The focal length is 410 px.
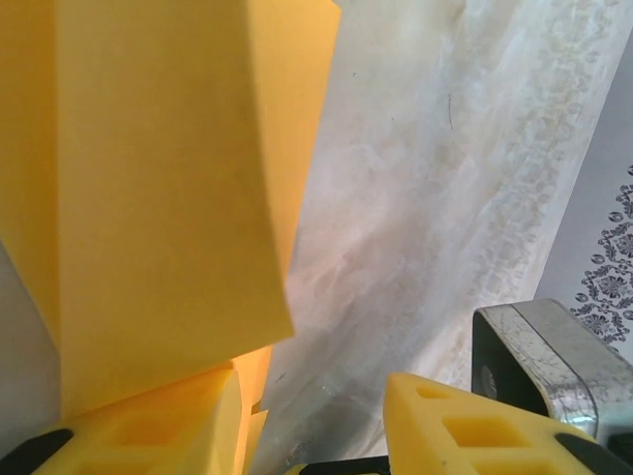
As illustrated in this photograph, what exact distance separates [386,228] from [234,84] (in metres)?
0.081

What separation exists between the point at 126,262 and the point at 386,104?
0.080 m

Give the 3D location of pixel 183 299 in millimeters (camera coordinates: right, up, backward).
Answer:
(-25, -12, -77)

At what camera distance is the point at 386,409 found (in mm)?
94

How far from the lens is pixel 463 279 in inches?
9.26

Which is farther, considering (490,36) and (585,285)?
(585,285)

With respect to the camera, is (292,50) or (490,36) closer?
(292,50)

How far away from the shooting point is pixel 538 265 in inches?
17.41

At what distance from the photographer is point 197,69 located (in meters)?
0.066

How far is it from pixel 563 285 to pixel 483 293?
376 mm

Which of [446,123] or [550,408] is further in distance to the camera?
[446,123]

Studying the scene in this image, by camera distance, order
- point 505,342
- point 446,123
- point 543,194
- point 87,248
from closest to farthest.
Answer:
1. point 87,248
2. point 505,342
3. point 446,123
4. point 543,194

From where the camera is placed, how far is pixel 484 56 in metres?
0.153

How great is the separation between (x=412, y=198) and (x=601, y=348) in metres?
0.074

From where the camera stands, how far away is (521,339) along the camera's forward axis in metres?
0.096

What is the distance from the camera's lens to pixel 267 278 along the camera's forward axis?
0.306 feet

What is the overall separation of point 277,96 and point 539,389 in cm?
7.9

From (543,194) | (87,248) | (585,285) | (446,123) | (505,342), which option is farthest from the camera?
(585,285)

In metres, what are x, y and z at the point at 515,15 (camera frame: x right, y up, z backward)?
(0.080, 0.089, -0.163)

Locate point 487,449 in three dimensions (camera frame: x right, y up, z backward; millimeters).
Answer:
(25, -32, -60)

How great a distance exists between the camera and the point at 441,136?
147 mm

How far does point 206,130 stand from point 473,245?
0.624 ft

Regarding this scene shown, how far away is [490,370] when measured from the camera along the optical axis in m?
0.108
